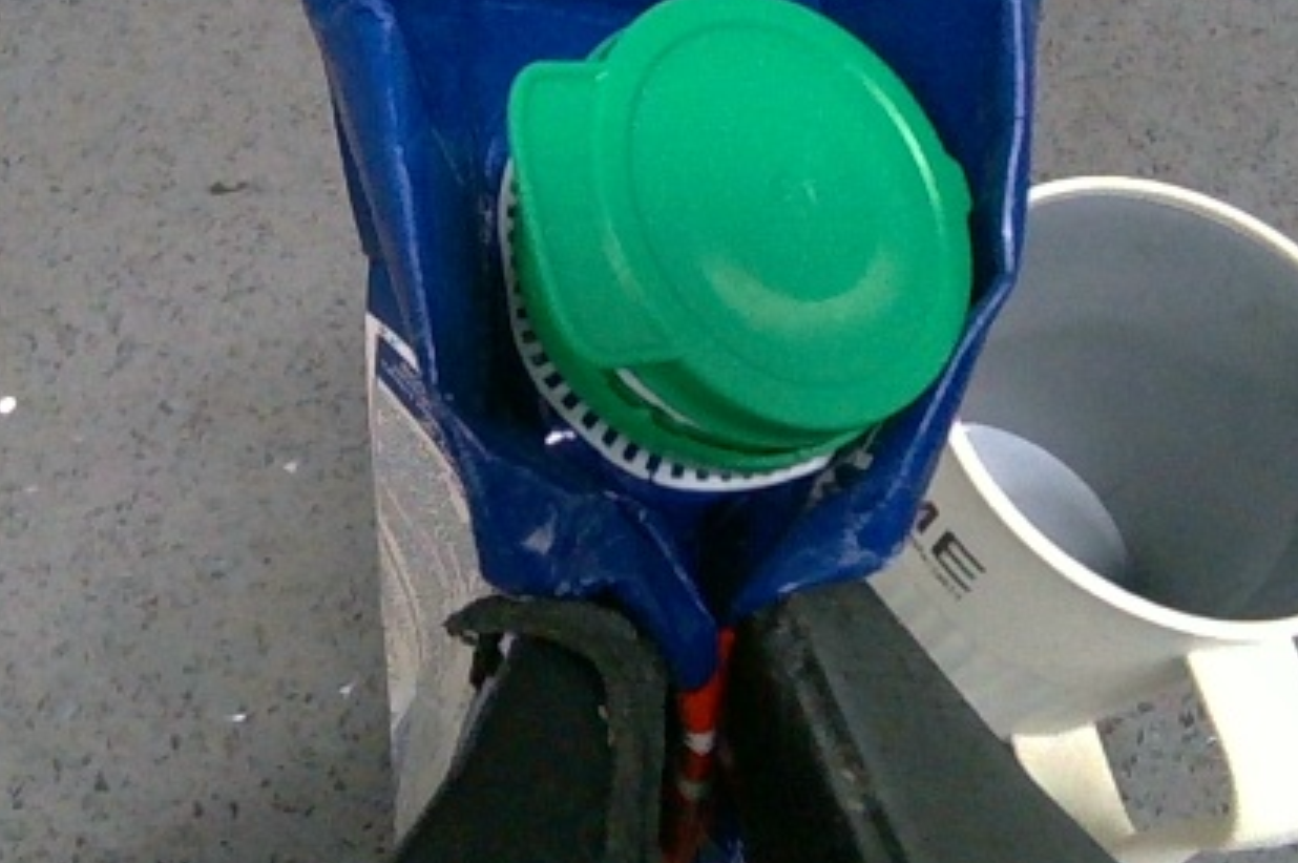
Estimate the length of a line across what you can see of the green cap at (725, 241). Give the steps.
True size ≈ 3.1 cm
Endpoints: (514, 343), (940, 139)
Apparent size = √((940 - 514)² + (343 - 139)²) = 472 px
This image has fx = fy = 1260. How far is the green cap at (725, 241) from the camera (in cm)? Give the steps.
Depth = focal length · true size / apparent size = 1260 · 3.1 / 472 = 8.3 cm
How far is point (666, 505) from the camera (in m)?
0.08
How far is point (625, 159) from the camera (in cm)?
7.4
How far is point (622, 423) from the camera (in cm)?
7.9
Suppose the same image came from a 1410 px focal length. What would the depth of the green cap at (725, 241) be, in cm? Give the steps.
Depth = focal length · true size / apparent size = 1410 · 3.1 / 472 = 9.3 cm
